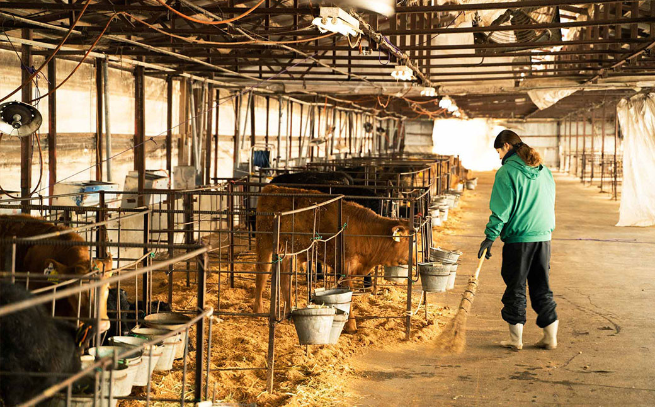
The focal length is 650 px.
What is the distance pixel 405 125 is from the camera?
4828 centimetres

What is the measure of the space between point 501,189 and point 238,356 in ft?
10.4

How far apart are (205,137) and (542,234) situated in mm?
10384

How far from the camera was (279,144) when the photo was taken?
18.1 metres

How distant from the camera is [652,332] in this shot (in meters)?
7.49

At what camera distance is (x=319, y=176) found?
11.7 metres

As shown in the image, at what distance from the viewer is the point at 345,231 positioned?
8.11m

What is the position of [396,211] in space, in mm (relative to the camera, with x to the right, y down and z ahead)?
(1291, 147, 12164)

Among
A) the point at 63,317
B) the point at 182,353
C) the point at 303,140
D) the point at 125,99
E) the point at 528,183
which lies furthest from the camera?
the point at 303,140

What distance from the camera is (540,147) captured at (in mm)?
49906

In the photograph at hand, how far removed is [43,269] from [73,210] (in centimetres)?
66

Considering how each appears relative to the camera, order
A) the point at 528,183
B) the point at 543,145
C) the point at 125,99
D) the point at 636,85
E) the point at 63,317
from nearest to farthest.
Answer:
the point at 63,317
the point at 528,183
the point at 125,99
the point at 636,85
the point at 543,145

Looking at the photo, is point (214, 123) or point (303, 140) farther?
point (303, 140)

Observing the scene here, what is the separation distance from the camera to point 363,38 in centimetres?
842

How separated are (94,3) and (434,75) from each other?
25.3 feet

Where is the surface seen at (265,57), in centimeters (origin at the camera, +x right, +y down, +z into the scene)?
(-106, -249, 1111)

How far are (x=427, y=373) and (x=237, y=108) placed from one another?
11.7 metres

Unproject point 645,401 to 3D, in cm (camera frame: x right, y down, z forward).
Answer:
(268, 167, 548)

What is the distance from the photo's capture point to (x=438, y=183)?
16875mm

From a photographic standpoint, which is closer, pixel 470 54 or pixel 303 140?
pixel 470 54

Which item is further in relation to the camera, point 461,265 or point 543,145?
point 543,145

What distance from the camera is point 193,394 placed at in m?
5.40

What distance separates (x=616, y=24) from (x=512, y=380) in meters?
4.92
